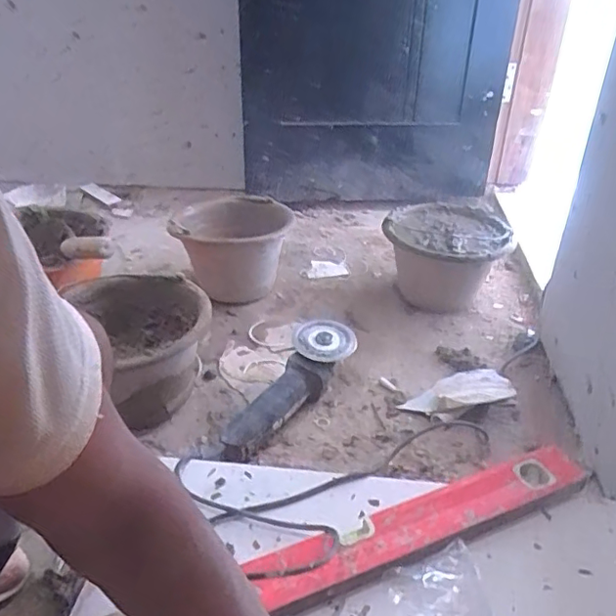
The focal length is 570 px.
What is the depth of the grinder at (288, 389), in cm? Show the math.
Opposite edges: (338, 322), (231, 461)
True size ≈ 27.7 cm
Size in the image = √((338 - 231)² + (461 - 322)²) = 175 px
Distance = focal length · true size / size in the image = 570 · 27.7 / 175 = 90.2 cm
